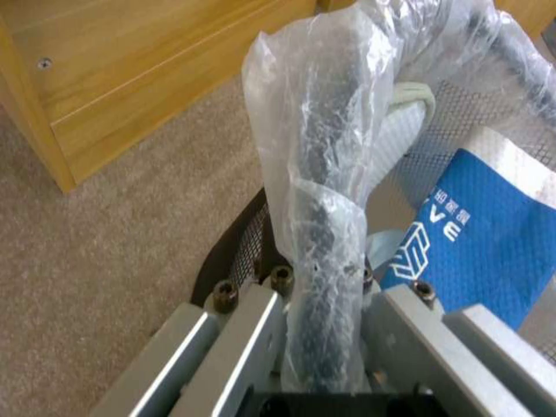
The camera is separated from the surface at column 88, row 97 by 0.338 metres.
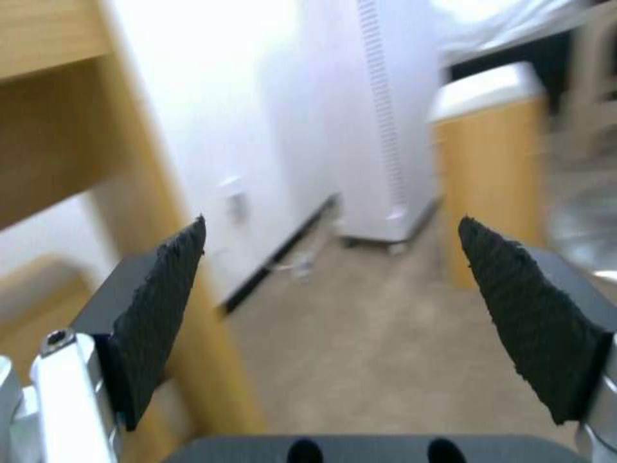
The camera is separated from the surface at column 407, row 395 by 0.738 metres.
